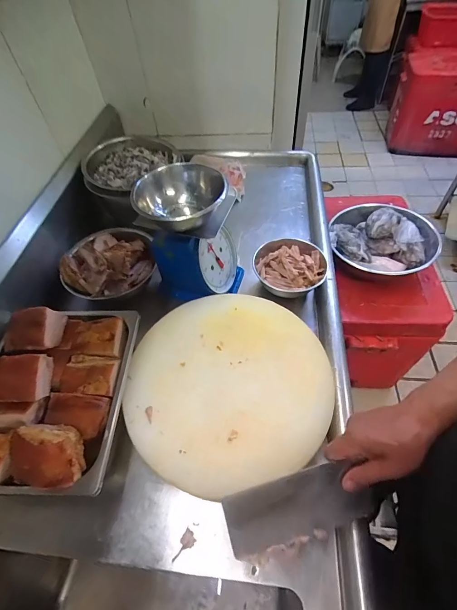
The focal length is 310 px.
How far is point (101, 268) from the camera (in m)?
0.691
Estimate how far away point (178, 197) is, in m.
0.526
